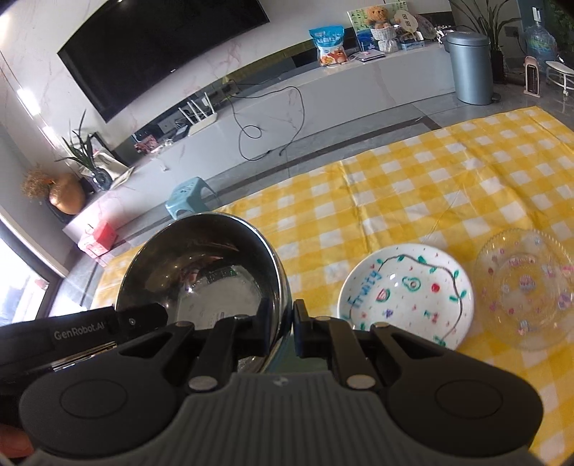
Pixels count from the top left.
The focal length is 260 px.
distance camera the spot at (206, 310)
Use a full sentence.
In camera coordinates, the spot at (206, 310) has a depth of 17 cm.
Of the spot at (164, 225) and the spot at (375, 122), which lies nearer to the camera? Use a full sentence.
Checking the spot at (164, 225) against the spot at (375, 122), the one with less depth is the spot at (375, 122).
Compute the depth of the spot at (375, 116) in camera coordinates. Use a full sentence.
Seen from the camera, the spot at (375, 116) lies at a depth of 134 cm.
Estimate the distance between the camera and the spot at (57, 266). Use a full sentence.
The photo places the spot at (57, 266) at a depth of 186 cm.
